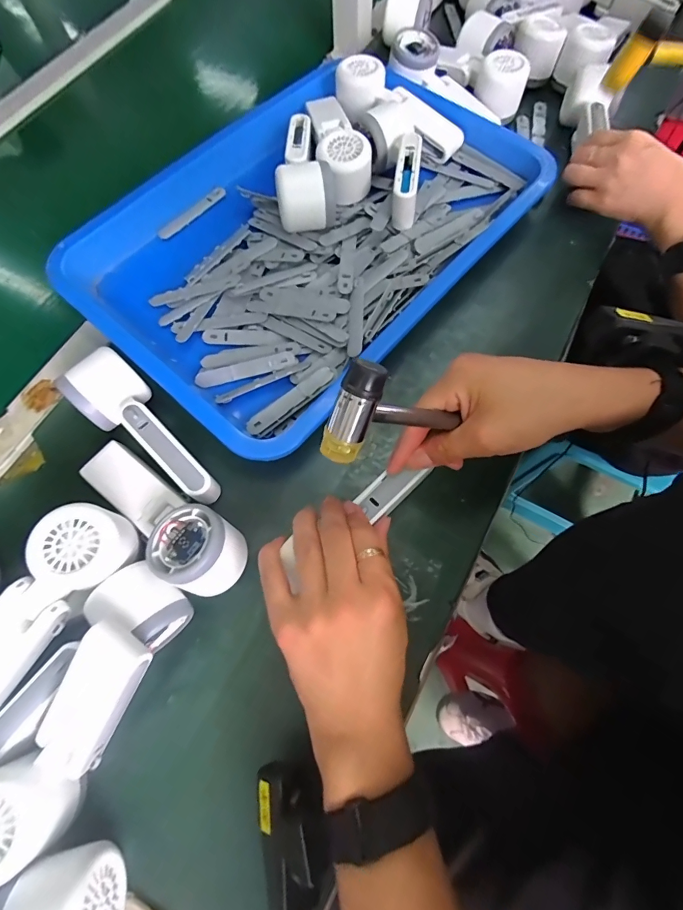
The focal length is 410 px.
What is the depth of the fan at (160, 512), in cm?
32.7
